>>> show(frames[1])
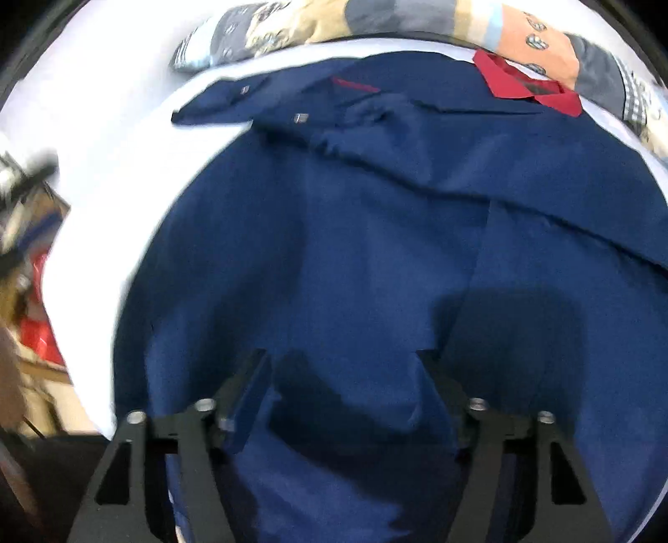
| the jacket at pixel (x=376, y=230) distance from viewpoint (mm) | 139 |
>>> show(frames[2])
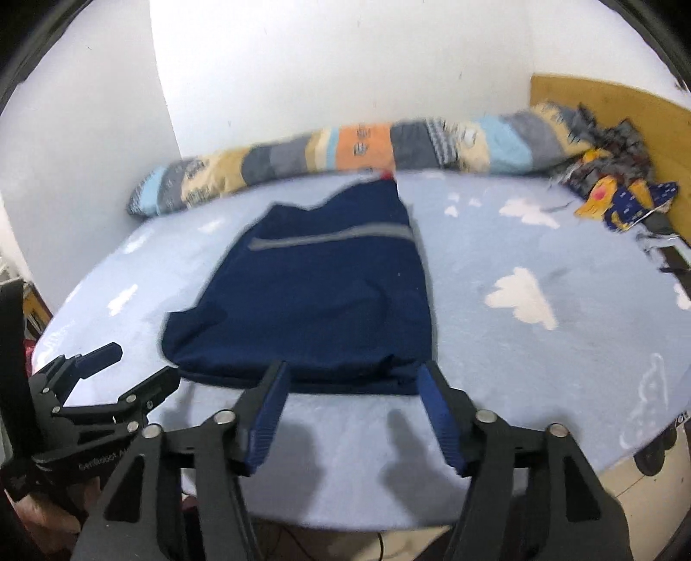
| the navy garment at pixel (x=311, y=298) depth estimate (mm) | 278 |
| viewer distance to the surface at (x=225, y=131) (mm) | 1167 |
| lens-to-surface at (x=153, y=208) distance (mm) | 798 |
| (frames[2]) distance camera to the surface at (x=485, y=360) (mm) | 220 |
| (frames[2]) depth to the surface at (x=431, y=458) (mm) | 168 |
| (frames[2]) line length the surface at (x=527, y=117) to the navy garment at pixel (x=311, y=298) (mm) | 884 |
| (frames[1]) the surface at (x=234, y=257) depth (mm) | 146 |
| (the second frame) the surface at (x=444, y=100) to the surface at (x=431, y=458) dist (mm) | 1492 |
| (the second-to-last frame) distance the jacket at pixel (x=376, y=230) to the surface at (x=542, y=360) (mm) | 114 |
